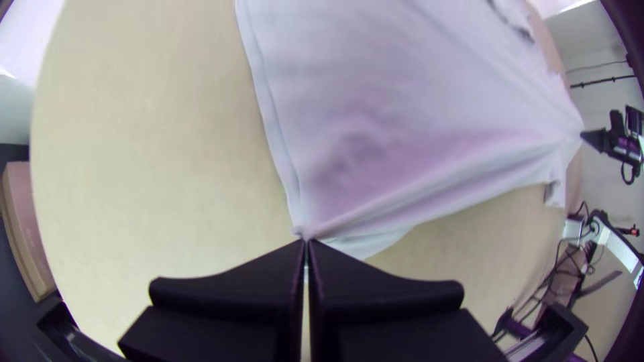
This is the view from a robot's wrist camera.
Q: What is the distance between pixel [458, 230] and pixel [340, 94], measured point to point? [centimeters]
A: 17.5 cm
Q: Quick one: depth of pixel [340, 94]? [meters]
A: 0.164 m
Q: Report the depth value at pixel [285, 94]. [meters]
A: 0.161 m
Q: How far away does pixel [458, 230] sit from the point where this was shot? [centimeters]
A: 19.5 cm
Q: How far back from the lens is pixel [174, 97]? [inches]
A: 5.8 in
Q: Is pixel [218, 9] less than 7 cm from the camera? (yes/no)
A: no
